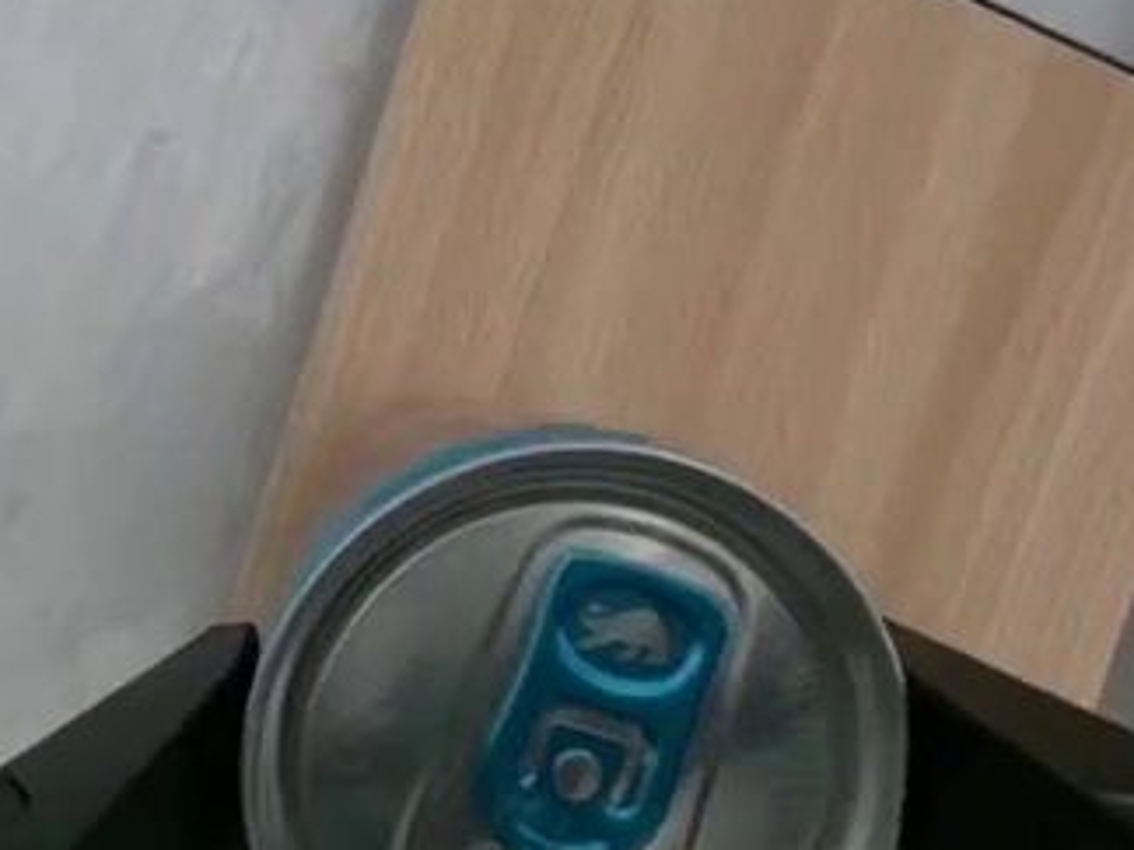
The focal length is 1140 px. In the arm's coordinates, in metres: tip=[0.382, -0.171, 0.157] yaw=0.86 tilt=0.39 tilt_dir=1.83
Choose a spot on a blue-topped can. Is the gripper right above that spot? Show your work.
Blue-topped can: pixel (579, 760)
Going straight down, the gripper lands at: (540, 693)
Offset right in the picture ≈ -0.003 m
Offset up in the picture ≈ -0.001 m
Picture right, in the arm's axes = (cos(yaw), sin(yaw)) = (cos(0.86), sin(0.86)) = (0.652, 0.758)
Picture up, in the arm's axes = (-sin(yaw), cos(yaw)) = (-0.758, 0.652)
Move = offset right × picture right + offset up × picture up = -0.003 × (0.652, 0.758) + (-0.001) × (-0.758, 0.652) = (-0.001, -0.003) m
Target = tip + move = (0.382, -0.171) + (-0.001, -0.003) = (0.381, -0.174) m
Length of the move = √((-0.001)² + (-0.003)²) = 0.003 m
Lined up (within 0.02 m)? 0.003 < 0.02, so yes
